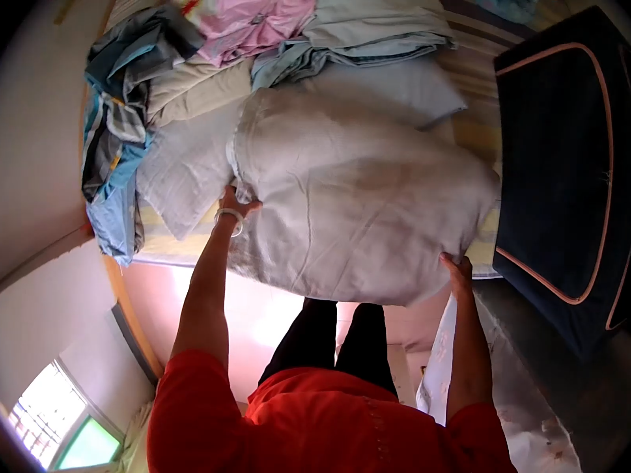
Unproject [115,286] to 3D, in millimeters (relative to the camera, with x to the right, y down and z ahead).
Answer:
(-1607, 411, 1417)

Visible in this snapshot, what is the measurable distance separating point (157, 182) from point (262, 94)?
39.1 centimetres

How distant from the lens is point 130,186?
0.53 metres

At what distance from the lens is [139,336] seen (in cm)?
144.8

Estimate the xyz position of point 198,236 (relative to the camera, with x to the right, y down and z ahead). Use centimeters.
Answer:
(-33.9, 0.3, 64.2)

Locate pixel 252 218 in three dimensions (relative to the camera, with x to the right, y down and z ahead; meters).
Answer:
(-0.148, -0.041, 0.554)

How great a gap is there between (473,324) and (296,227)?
428mm

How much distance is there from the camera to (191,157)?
0.51m

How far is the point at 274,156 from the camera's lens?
1.353 feet

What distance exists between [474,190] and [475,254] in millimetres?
201

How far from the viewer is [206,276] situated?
343 mm

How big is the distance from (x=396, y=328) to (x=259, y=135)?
1.17 metres

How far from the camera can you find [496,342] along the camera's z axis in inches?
21.30

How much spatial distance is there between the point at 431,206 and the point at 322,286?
1.039 ft

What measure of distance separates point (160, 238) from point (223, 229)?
1.305ft

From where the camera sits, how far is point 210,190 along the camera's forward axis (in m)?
0.54

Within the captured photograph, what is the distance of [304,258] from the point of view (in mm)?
561

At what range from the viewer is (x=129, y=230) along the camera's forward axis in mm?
580
